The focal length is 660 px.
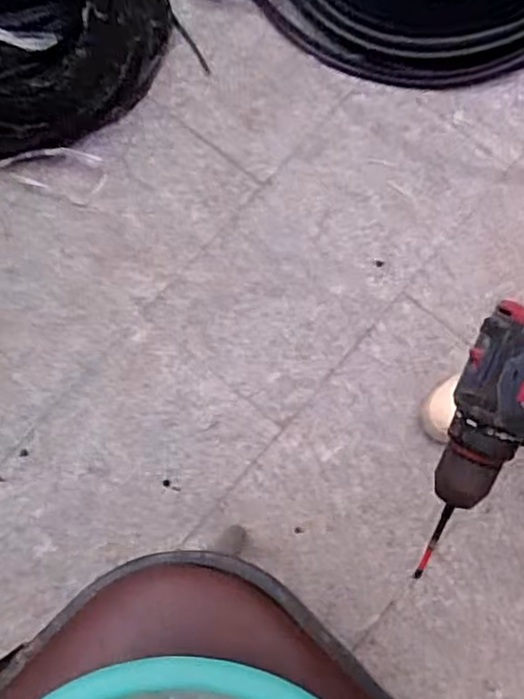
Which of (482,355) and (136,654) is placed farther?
(136,654)

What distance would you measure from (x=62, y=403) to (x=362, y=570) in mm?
533

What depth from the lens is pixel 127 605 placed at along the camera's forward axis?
1.719ft

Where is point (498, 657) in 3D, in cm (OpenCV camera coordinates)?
(34.4, 44.5, 87.9)

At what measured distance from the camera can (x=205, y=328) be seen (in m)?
1.079

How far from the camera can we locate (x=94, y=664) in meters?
0.507

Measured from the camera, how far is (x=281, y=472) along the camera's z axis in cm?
98.7

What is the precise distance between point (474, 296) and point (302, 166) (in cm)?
36.4

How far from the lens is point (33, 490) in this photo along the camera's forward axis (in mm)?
999

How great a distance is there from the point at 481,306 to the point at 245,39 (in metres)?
0.627

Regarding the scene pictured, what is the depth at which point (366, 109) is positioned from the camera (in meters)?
1.209

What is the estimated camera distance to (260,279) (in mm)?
1104

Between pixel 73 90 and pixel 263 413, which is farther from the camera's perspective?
pixel 73 90

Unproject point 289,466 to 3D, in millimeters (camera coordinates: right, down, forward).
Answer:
(43, 181, 990)

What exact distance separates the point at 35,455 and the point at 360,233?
631mm

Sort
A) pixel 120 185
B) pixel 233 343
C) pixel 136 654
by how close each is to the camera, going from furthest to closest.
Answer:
pixel 120 185
pixel 233 343
pixel 136 654

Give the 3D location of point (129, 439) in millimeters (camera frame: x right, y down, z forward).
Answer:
(-206, 145, 1025)

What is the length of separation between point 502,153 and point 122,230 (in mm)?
652

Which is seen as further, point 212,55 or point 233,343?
point 212,55

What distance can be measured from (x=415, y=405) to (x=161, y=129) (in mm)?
640

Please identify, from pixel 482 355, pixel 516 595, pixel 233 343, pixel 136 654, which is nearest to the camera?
pixel 482 355

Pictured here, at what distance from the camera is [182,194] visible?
1.170 meters

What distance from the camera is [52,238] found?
115.8 cm
